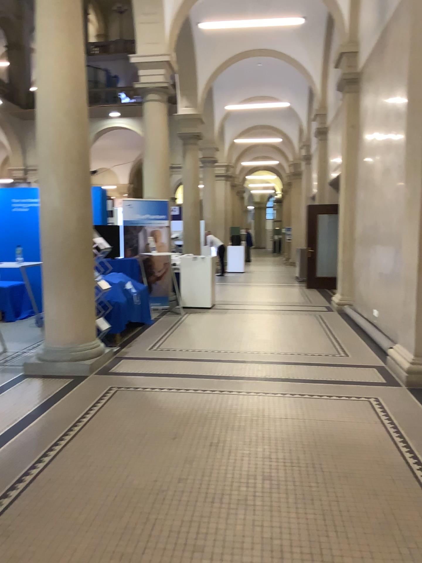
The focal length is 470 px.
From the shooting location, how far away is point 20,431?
337 cm

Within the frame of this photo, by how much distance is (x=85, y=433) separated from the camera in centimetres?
332

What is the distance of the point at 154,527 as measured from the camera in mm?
2271

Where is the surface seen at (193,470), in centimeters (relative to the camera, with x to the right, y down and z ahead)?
(-10, 117, 280)

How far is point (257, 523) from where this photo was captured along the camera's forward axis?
2.31 metres

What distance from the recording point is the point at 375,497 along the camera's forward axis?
2504mm

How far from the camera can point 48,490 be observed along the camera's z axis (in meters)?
2.60

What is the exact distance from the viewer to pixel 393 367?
4.74 metres

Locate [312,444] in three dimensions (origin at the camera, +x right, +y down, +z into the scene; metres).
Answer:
(0.68, 1.13, 3.13)

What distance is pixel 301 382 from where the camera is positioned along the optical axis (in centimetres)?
441

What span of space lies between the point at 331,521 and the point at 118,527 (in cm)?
105

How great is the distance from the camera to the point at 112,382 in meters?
4.43

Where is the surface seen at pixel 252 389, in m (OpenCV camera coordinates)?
(0.39, 1.04, 4.24)

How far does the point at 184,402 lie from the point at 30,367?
6.02 feet

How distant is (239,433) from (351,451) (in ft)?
2.51
